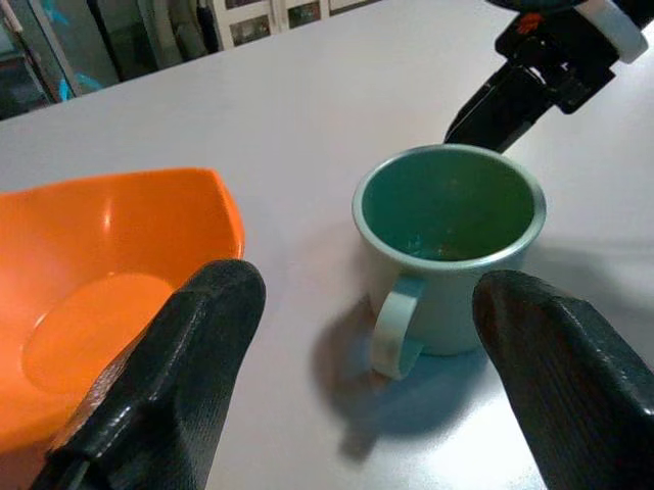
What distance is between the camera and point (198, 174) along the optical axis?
258mm

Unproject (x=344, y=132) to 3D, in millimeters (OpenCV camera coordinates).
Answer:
(12, -110, 405)

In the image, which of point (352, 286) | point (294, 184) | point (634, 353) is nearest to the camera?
point (634, 353)

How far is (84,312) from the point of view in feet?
0.822

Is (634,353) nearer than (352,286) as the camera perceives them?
Yes

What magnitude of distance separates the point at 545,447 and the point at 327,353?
15.2 centimetres

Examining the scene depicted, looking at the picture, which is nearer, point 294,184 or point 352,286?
point 352,286

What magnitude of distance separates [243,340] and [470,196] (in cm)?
17.2

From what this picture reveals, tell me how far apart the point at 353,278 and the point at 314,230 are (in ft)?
0.182

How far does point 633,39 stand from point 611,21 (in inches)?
0.53

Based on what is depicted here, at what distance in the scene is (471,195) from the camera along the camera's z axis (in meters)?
0.225

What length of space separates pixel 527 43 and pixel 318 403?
8.17 inches

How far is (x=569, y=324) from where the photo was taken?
2.72 inches

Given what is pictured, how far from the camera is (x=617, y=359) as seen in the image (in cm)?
6.2

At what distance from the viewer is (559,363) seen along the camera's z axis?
0.069m

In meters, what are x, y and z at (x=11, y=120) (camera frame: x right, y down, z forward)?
(-0.395, -0.153, 0.506)

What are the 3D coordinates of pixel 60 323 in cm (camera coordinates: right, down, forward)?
(-16.2, 4.7, 24.5)

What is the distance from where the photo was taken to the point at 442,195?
0.233 metres

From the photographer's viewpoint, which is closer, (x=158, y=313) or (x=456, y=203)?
(x=158, y=313)

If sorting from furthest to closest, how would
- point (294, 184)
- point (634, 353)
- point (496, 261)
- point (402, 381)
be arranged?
point (294, 184), point (402, 381), point (496, 261), point (634, 353)

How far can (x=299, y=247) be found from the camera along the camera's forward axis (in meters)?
0.283

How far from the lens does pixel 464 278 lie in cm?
17.1

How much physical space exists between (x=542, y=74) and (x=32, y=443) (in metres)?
0.272
